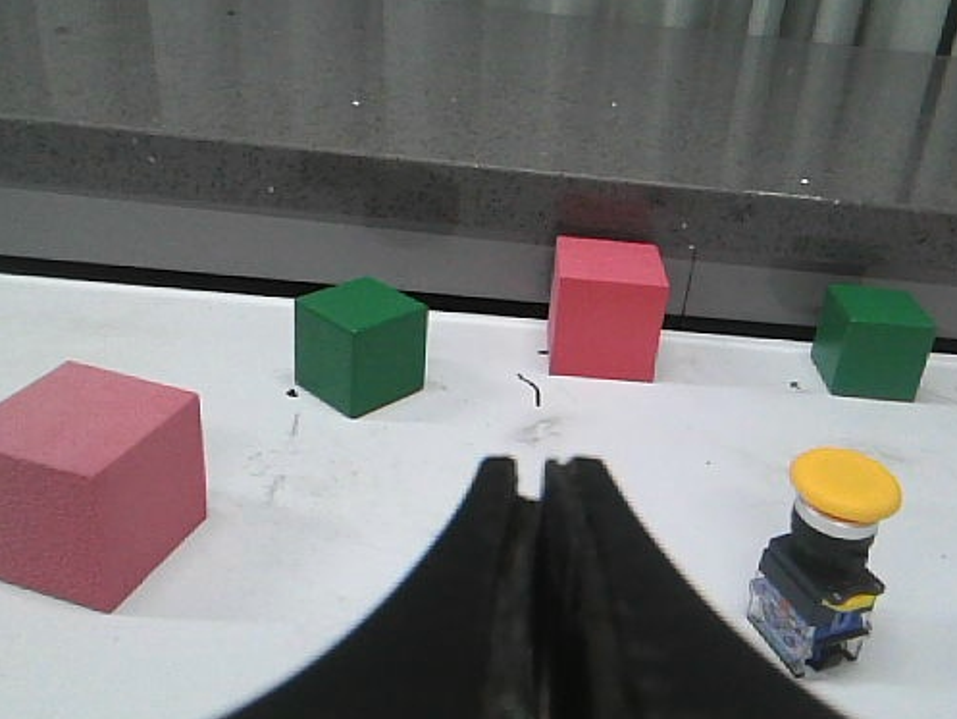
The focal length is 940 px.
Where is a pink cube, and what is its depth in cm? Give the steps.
Pixel: (77, 477)
Edge pixels: (46, 591), (103, 371)
Size in the image = sqrt((103 - 46)^2 + (591 - 371)^2) = 227 px
Real size: about 8.1 cm
Depth = focal length * real size / size in the image = 940 * 8.1 / 227 = 33.5 cm
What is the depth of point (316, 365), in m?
0.472
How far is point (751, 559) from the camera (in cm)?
40.4
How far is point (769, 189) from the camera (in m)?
0.562
